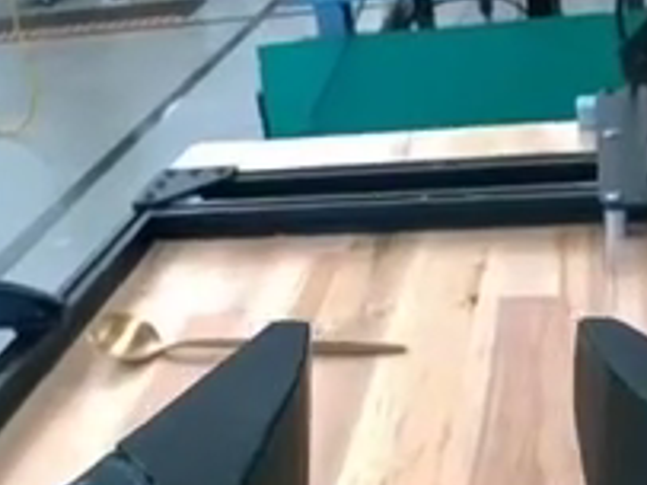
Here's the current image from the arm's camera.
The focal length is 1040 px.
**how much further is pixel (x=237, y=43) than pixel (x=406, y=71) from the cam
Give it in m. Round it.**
3.0 meters

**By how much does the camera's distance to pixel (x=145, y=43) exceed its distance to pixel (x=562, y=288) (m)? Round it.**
4.3 meters

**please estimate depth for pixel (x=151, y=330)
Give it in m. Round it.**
0.6 meters

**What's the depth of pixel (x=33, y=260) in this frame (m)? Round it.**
2.9 meters

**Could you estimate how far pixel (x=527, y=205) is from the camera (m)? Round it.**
0.7 meters

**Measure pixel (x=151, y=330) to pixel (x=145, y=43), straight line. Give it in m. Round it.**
4.5 meters

